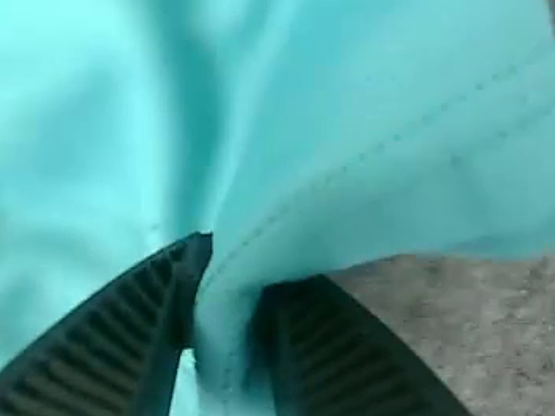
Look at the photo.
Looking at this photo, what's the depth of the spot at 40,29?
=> 13.5 centimeters.
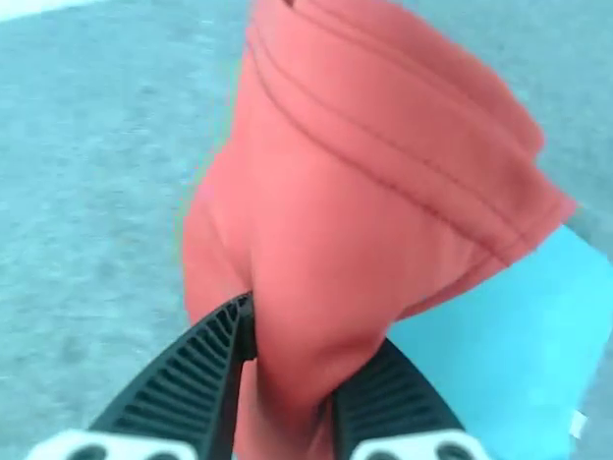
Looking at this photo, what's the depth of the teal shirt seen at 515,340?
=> 23.5 centimeters.
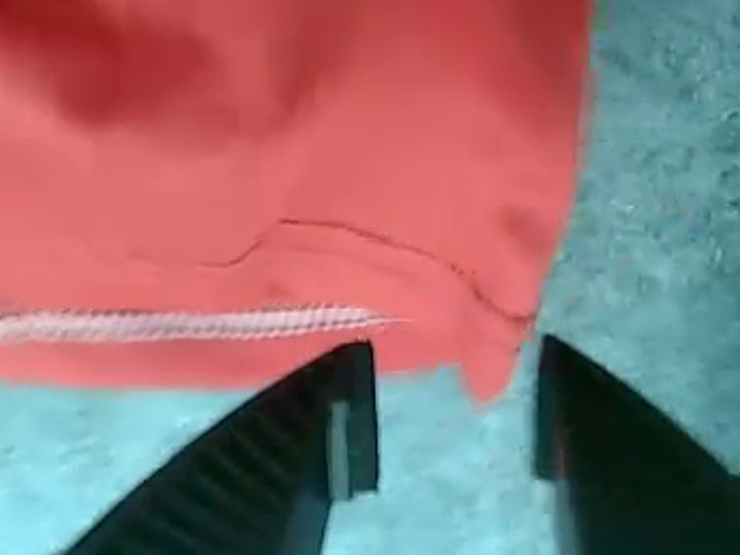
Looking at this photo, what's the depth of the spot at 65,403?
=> 21.1 centimeters.
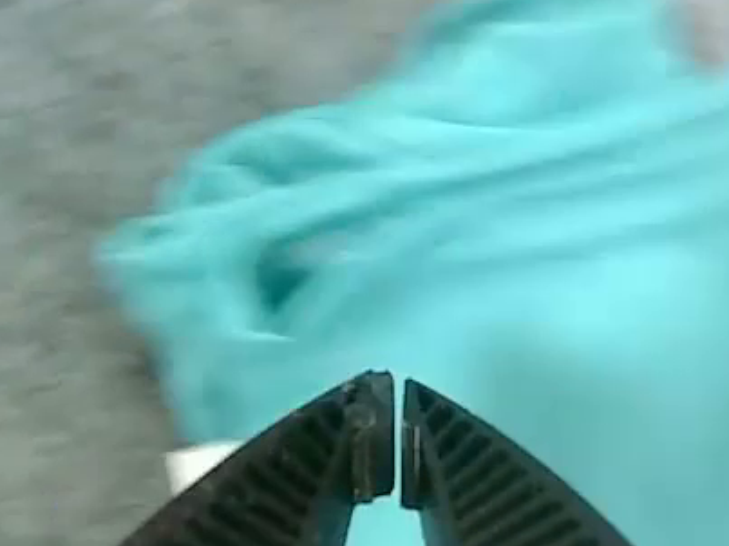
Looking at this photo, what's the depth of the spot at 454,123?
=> 16.3 centimeters.
